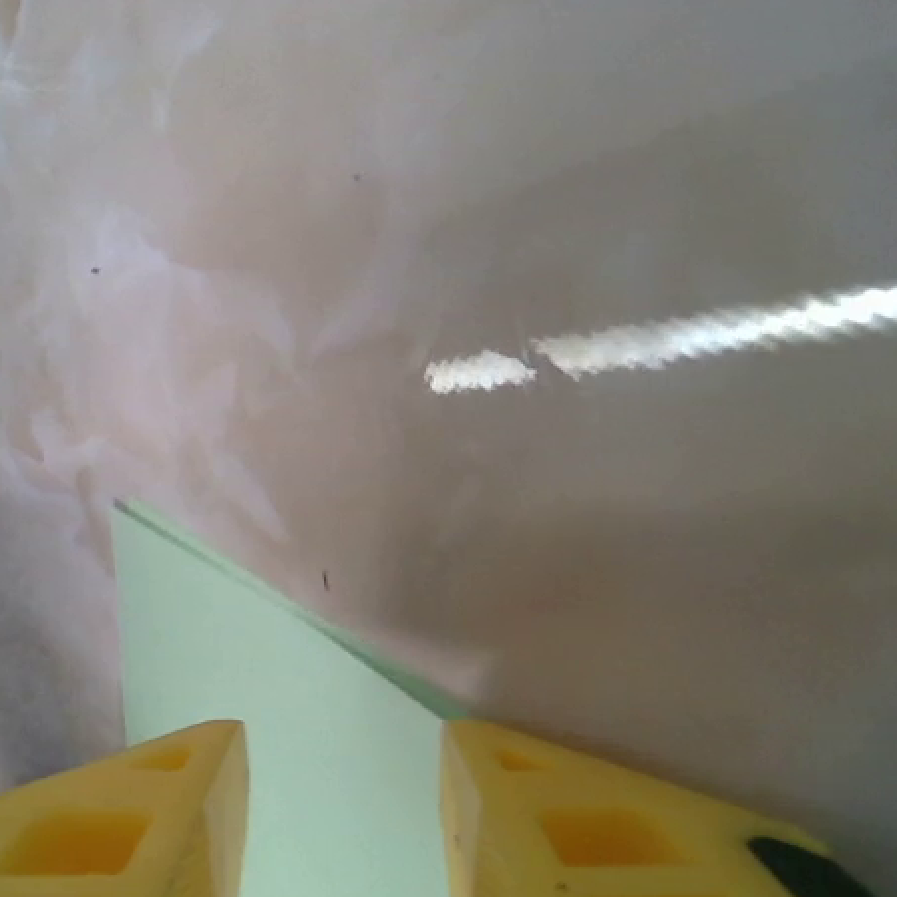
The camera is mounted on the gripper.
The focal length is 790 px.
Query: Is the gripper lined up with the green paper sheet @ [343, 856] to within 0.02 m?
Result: no
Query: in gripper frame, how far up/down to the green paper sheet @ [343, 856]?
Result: 38 mm down.
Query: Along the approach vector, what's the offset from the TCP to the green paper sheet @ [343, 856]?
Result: 16 mm forward.
